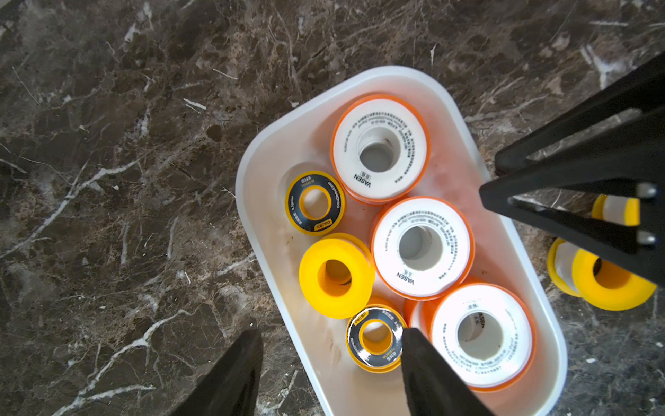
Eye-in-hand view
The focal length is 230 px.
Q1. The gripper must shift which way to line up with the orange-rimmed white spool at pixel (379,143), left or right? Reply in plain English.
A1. Relative to the end effector, the orange-rimmed white spool at pixel (379,143) falls on the right.

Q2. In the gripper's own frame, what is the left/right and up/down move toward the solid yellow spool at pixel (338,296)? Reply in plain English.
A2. The in-plane displacement from the gripper axis to the solid yellow spool at pixel (338,296) amounts to 6 mm to the right and 50 mm down.

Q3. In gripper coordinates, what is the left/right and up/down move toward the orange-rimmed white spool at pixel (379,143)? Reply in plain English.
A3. The sideways and vertical offset from the gripper's axis to the orange-rimmed white spool at pixel (379,143) is 41 mm to the right and 46 mm up.

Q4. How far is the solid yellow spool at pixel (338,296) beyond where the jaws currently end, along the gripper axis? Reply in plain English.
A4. In the pointing direction, the distance still to close between the jaws and the solid yellow spool at pixel (338,296) is 69 mm.

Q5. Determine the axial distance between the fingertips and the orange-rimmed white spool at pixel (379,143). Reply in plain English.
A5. The remaining forward travel before the fingers are even with the orange-rimmed white spool at pixel (379,143) is 130 mm.

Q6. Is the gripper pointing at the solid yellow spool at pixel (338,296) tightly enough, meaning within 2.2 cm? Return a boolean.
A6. false

